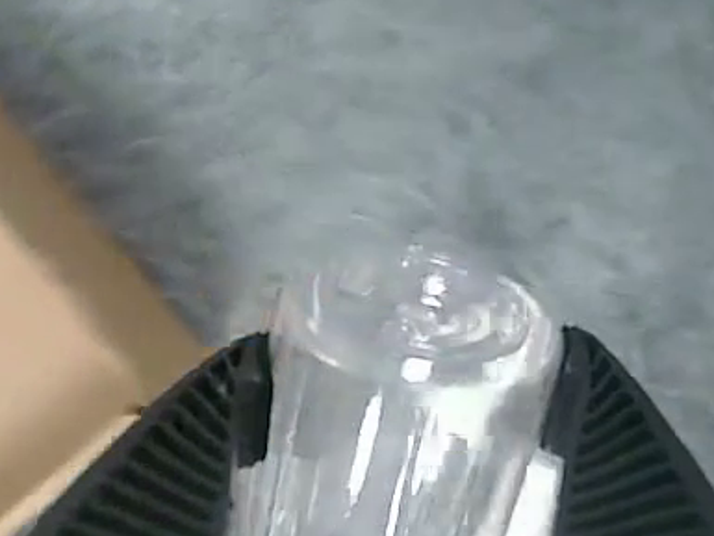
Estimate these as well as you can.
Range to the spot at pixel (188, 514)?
~10 cm.
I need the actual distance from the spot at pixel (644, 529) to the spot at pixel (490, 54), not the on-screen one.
~18 cm.
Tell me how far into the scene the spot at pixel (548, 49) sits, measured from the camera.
~24 cm.
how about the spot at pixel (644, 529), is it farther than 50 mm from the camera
Yes.
